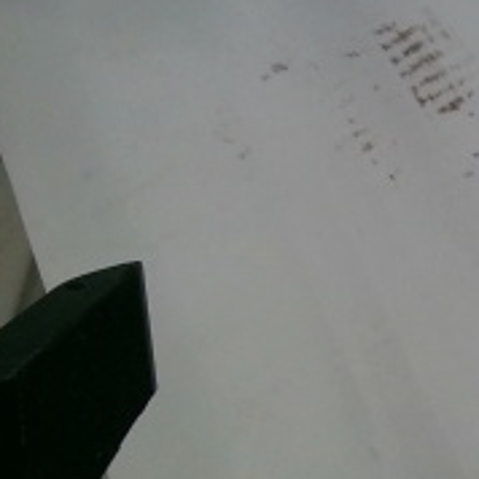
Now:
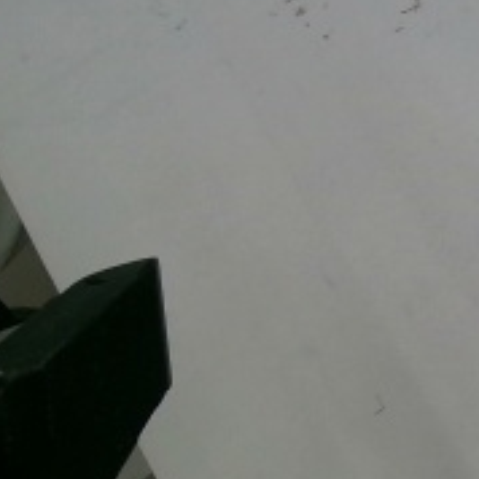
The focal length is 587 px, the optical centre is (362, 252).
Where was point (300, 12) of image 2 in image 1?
[367, 147]
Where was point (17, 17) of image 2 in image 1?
[86, 134]
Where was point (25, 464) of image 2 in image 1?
on the gripper
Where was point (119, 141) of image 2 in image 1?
[171, 274]
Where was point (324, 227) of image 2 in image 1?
[371, 391]
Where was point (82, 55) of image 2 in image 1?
[143, 178]
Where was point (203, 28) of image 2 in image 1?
[266, 158]
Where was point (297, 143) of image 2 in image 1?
[351, 293]
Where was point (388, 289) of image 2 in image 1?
[435, 469]
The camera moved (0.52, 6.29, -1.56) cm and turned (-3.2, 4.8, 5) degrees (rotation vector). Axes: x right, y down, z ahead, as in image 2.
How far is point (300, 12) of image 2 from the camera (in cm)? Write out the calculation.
Match in image 1: (367, 147)
Lens distortion: small
Corrected for the turn = (367, 147) rotated by (3.2, -4.8, -5) degrees = (307, 115)
Disparity in y = 115 - 12 = 103 px
Pixels from centre = 115 - 252 = -137 px
Depth = (focal length · move down - pixels from centre · move ahead) / disparity = (587 · 6.29 - (-137) · (-1.56)) / 103 = (3692.23 - 213.72) / 103 = 3478.51 / 103 = 33.8 cm
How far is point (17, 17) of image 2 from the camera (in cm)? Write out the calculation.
Match in image 1: (86, 134)
Lens distortion: small
Corrected for the turn = (86, 134) rotated by (3.2, -4.8, -5) degrees = (8, 122)
Disparity in y = 122 - 17 = 105 px
Pixels from centre = 122 - 252 = -130 px
Depth = (focal length · move down - pixels from centre · move ahead) / disparity = (587 · 6.29 - (-130) · (-1.56)) / 105 = (3692.23 - 202.8) / 105 = 3489.43 / 105 = 33.2 cm
